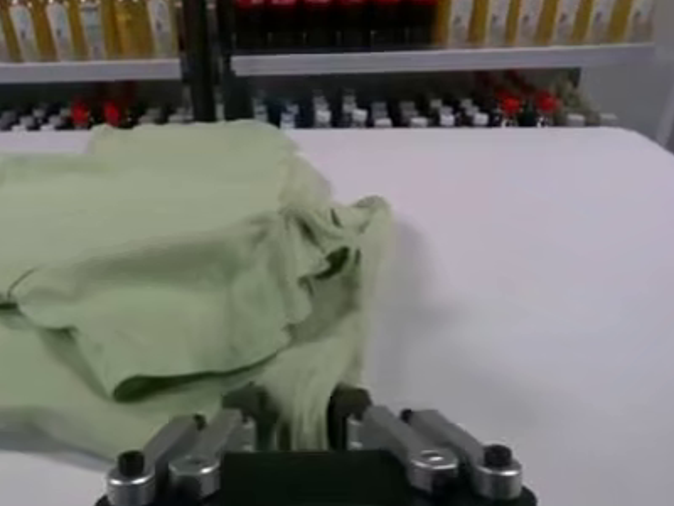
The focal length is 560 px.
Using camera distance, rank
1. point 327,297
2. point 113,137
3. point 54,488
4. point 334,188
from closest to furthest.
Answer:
point 54,488
point 327,297
point 334,188
point 113,137

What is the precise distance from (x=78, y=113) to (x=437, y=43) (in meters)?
0.822

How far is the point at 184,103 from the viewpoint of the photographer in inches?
56.16

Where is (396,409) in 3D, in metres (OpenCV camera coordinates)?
(0.025, 0.068, 0.244)

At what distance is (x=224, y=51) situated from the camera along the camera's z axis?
1.169m

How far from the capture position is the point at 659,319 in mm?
305

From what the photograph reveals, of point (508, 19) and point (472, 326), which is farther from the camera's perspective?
point (508, 19)

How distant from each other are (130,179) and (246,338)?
247 mm

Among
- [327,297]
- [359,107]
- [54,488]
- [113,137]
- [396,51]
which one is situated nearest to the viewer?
[54,488]

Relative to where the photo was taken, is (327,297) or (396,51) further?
(396,51)

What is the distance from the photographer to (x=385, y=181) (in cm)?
45.4

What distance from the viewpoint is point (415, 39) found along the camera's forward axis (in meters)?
1.254

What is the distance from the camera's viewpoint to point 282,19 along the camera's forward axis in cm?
120.2

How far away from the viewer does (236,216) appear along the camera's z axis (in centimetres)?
38.7

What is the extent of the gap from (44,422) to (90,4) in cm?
116.8

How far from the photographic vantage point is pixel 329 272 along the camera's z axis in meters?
0.299

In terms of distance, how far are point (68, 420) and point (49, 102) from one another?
1.462m

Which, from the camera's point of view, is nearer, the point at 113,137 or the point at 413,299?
the point at 413,299

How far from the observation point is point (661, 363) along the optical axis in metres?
0.276

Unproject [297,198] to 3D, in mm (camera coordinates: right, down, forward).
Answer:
(-30, -40, 412)

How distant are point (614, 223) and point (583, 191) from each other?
0.053 meters

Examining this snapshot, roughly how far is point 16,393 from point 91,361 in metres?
0.034

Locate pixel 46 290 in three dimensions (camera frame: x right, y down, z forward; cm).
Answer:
(-14.8, 1.9, 27.0)
